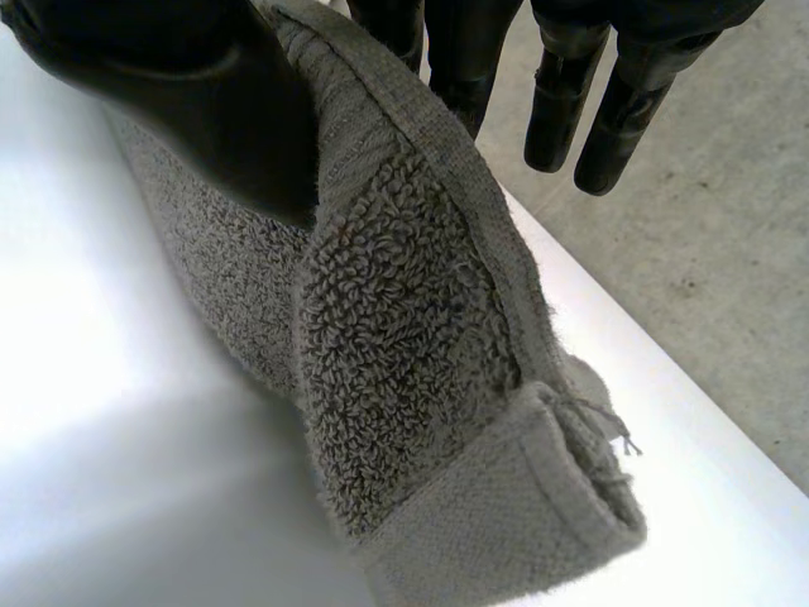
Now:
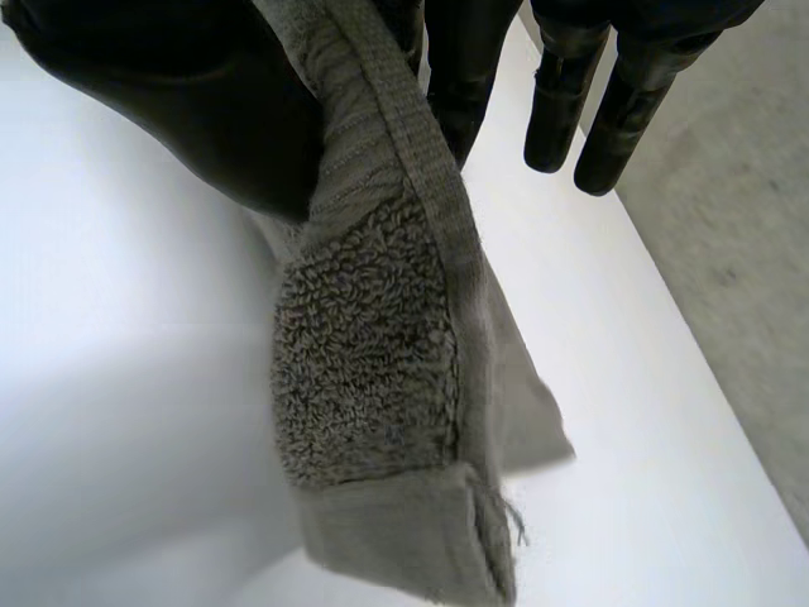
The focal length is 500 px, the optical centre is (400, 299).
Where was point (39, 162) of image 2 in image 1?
out of view
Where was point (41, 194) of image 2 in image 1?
out of view
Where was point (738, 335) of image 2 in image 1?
[721, 347]
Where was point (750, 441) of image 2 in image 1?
[775, 464]
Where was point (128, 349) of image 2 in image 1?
out of view
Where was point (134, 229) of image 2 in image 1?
out of view
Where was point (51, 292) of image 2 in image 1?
out of view
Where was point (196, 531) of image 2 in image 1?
out of view
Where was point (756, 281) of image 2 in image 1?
[720, 285]
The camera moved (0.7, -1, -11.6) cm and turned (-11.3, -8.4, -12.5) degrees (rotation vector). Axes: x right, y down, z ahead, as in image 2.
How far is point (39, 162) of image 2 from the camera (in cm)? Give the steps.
Match in image 1: out of view, so can't triangulate
Estimated depth ≈ 29.9 cm
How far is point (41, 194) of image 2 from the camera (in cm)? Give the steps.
Match in image 1: out of view, so can't triangulate
Estimated depth ≈ 29.2 cm
